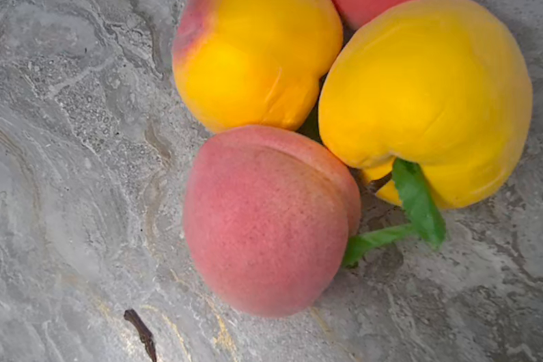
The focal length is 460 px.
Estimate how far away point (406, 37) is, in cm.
16.9
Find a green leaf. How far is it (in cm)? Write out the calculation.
Location: (406, 174)
Edge pixels: (399, 158), (437, 248)
Apparent span = √((437 − 399)² + (248 − 158)²) = 98 px
Physical span ≈ 3.6 cm
Distance from the camera = focal length × physical span ÷ apparent span = 460 × 3.6 ÷ 98 = 16.9 cm
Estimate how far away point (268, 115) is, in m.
0.21
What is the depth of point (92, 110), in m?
0.30
